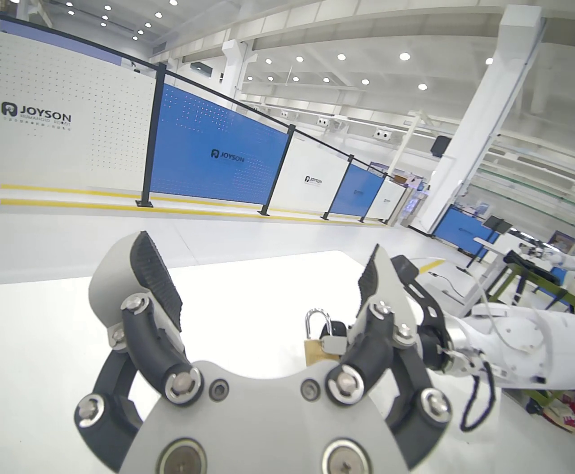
Work out how far the spot at (368, 193) is from the camera's viewpoint. Use metres. Format: JSON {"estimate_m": 4.29}
Work out how far the spot at (336, 88) is from the camera's viewpoint. Use metres. Format: JSON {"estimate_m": 6.92}
Work out how far the spot at (408, 280) is from the camera's viewpoint. Use metres. Format: JSON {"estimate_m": 0.27}
